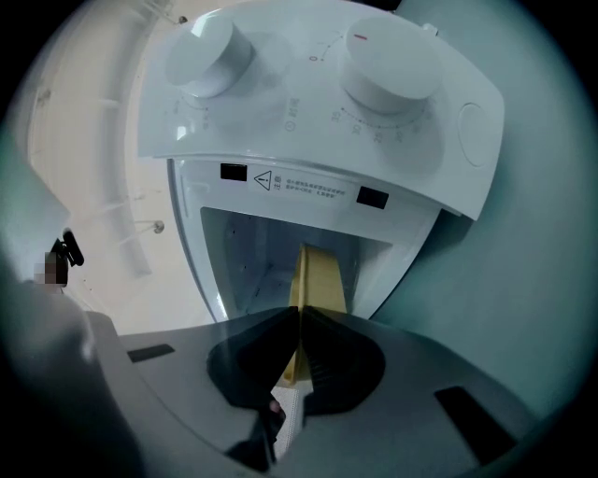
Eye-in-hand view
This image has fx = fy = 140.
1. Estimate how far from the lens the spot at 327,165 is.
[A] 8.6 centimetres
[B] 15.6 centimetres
[A] 8.6 centimetres
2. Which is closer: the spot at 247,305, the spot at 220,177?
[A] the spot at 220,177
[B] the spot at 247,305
[A] the spot at 220,177
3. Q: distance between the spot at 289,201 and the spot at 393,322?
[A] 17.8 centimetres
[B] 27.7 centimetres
[A] 17.8 centimetres
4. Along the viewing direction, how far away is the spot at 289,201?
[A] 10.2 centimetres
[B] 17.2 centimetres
[A] 10.2 centimetres
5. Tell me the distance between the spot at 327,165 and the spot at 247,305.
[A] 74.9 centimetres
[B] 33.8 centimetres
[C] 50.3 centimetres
[B] 33.8 centimetres
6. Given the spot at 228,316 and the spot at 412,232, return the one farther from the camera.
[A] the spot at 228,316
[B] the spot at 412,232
[A] the spot at 228,316
